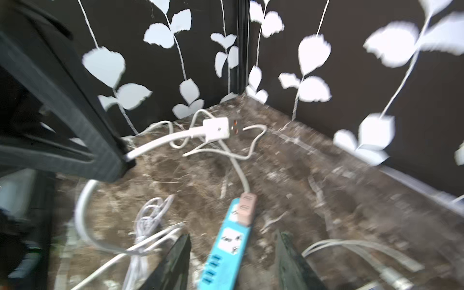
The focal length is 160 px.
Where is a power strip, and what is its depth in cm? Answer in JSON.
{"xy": [224, 259], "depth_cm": 26.8}
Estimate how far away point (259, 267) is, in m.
0.285
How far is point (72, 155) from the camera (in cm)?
8.8
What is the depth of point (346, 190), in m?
0.392
